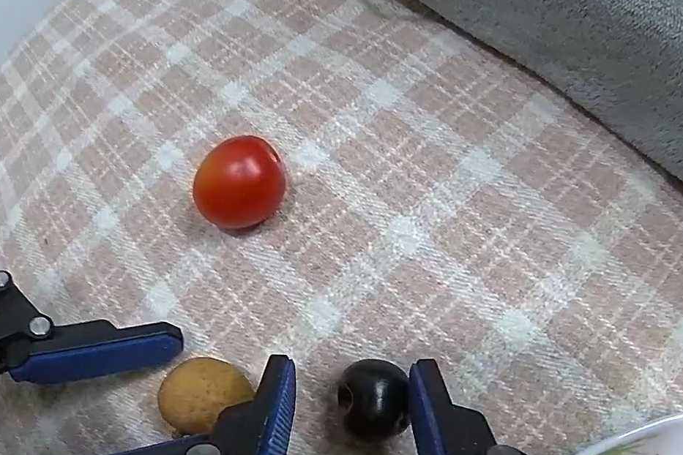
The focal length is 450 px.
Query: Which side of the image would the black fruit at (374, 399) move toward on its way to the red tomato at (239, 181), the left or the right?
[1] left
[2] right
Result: [1] left
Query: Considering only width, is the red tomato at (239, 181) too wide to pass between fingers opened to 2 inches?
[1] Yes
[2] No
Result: [2] No
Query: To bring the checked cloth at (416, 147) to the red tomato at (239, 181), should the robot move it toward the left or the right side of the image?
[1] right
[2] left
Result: [2] left
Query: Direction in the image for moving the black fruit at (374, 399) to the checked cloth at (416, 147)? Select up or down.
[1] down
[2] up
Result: [2] up
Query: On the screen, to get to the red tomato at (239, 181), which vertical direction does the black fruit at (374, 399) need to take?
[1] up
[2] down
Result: [1] up
